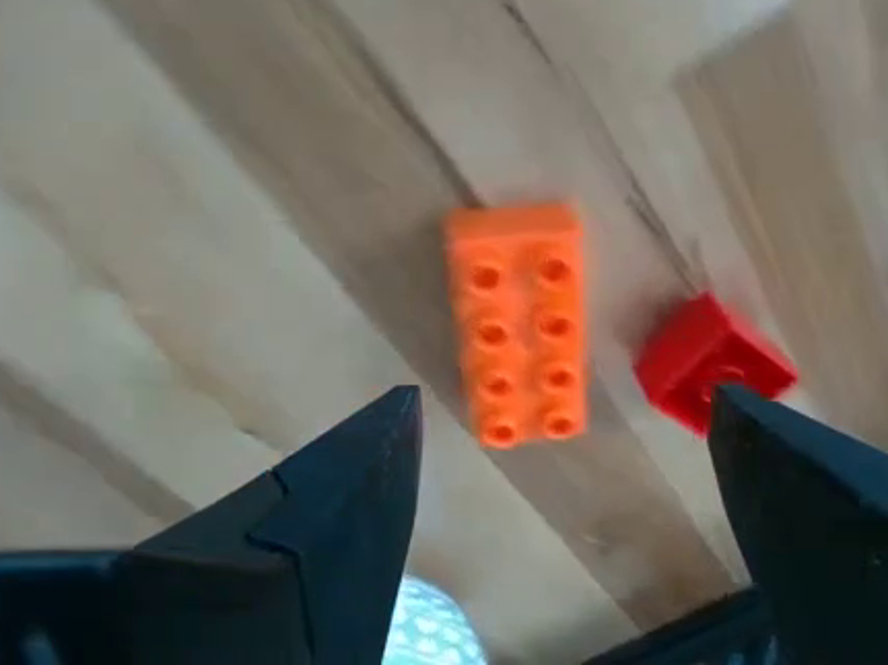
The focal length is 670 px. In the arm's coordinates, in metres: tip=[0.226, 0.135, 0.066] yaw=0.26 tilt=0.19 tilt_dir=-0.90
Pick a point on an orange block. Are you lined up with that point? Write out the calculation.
Orange block: at (514, 326)
Where the gripper would land: (534, 251)
Gap right in the image: about -0.005 m
Gap up in the image: about -0.019 m
Image right, in the arm's axes = (cos(yaw), sin(yaw)) = (cos(0.26), sin(0.26)) = (0.966, 0.257)
Image up, in the arm's axes = (-sin(yaw), cos(yaw)) = (-0.257, 0.966)
Move = gap right * image right + gap up * image up = -0.005 * (0.966, 0.257) + (-0.019) * (-0.257, 0.966) = (0.000, -0.020) m
New position = tip + move = (0.226, 0.135) + (0.000, -0.020) = (0.226, 0.115) m
Length of the move = sqrt(0.000^2 + (-0.020)^2) = 0.02000 m
Lined up (within 0.02 m)? 0.02000 >= 0.02, so no
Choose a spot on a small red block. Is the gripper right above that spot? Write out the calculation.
Small red block: at (713, 361)
Where the gripper would land: (534, 251)
Gap right in the image: about 0.050 m
Gap up in the image: about -0.036 m
Image right, in the arm's axes = (cos(yaw), sin(yaw)) = (cos(0.26), sin(0.26)) = (0.966, 0.257)
Image up, in the arm's axes = (-sin(yaw), cos(yaw)) = (-0.257, 0.966)
Move = gap right * image right + gap up * image up = 0.050 * (0.966, 0.257) + (-0.036) * (-0.257, 0.966) = (0.058, -0.022) m
New position = tip + move = (0.226, 0.135) + (0.058, -0.022) = (0.284, 0.113) m
Length of the move = sqrt(0.058^2 + (-0.022)^2) = 0.062 m
Lined up (within 0.02 m)? 0.062 >= 0.02, so no
